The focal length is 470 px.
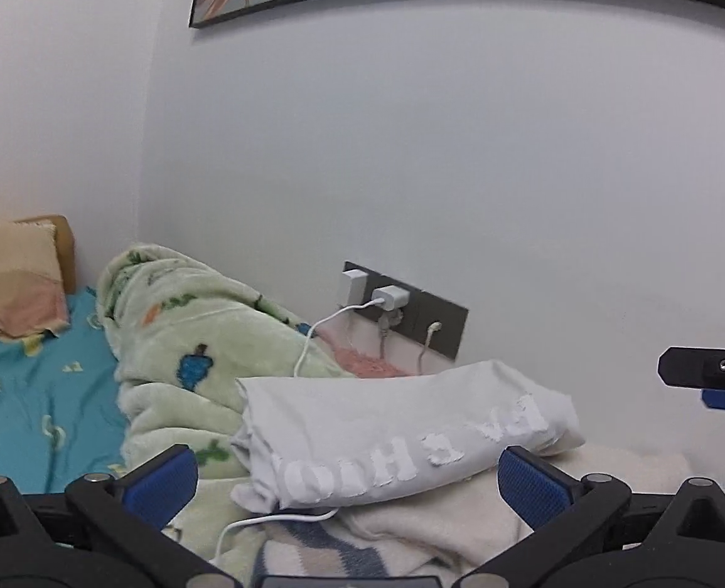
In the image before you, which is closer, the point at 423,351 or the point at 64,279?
the point at 423,351

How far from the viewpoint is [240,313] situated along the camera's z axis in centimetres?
63.3

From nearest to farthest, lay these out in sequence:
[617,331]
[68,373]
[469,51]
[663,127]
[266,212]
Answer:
[663,127] < [617,331] < [469,51] < [68,373] < [266,212]

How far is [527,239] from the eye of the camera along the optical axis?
62.3 centimetres

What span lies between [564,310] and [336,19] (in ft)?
2.211

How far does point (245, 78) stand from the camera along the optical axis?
999mm

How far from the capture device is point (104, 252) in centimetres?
141.5

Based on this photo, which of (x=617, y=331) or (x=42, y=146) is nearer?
(x=617, y=331)

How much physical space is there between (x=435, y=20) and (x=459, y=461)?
0.666 m

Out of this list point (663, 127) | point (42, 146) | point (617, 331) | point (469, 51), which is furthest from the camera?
point (42, 146)

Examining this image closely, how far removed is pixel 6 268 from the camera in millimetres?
954

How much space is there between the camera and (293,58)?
88.7 centimetres

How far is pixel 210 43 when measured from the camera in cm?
108.1

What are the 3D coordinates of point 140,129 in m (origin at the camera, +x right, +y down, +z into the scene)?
(-0.739, -0.574, 1.393)

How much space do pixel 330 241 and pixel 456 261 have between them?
0.885ft

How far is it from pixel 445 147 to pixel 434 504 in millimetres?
528

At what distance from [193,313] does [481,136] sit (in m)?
0.490

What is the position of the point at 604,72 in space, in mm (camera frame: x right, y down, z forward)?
(320, -302, 514)

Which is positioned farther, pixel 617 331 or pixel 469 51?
pixel 469 51

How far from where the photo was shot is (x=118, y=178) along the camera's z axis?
1392 millimetres

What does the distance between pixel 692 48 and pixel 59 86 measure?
5.117 feet

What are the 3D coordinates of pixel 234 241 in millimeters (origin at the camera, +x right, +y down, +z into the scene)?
(-304, -130, 1089)

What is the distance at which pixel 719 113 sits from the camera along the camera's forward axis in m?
0.420
